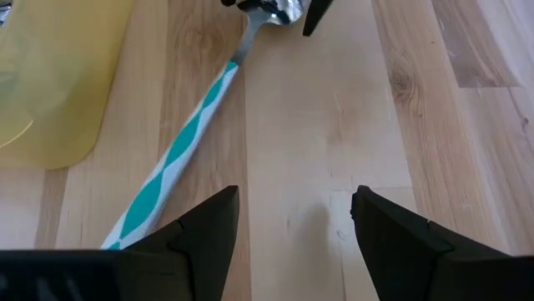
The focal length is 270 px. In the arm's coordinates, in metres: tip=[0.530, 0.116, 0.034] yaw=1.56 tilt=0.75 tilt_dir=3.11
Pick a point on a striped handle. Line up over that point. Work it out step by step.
Striped handle: at (134, 226)
Going straight down, the gripper lands at: (289, 211)
Gap right in the picture ≈ -0.071 m
Gap up in the picture ≈ -0.010 m
Picture right, in the arm's axes = (cos(yaw), sin(yaw)) = (cos(1.56), sin(1.56)) = (0.011, 1.000)
Picture up, in the arm's axes = (-sin(yaw), cos(yaw)) = (-1.000, 0.011)
Move = gap right * picture right + gap up * picture up = -0.071 * (0.011, 1.000) + (-0.010) * (-1.000, 0.011) = (0.009, -0.071) m
Target = tip + move = (0.530, 0.116) + (0.009, -0.071) = (0.539, 0.045) m
Length of the move = sqrt(0.009^2 + (-0.071)^2) = 0.072 m
Lined up before moving (within 0.02 m)? 0.072 >= 0.02, so no
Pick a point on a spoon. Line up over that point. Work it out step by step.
Spoon: at (275, 12)
Going straight down, the gripper lands at: (289, 211)
Gap right in the picture ≈ -0.008 m
Gap up in the picture ≈ 0.115 m
Picture right, in the arm's axes = (cos(yaw), sin(yaw)) = (cos(1.56), sin(1.56)) = (0.011, 1.000)
Picture up, in the arm's axes = (-sin(yaw), cos(yaw)) = (-1.000, 0.011)
Move = gap right * picture right + gap up * picture up = -0.008 * (0.011, 1.000) + 0.115 * (-1.000, 0.011) = (-0.115, -0.007) m
Target = tip + move = (0.530, 0.116) + (-0.115, -0.007) = (0.415, 0.109) m
Length of the move = sqrt((-0.115)^2 + (-0.007)^2) = 0.115 m
Lined up before moving (within 0.02 m)? 0.115 >= 0.02, so no
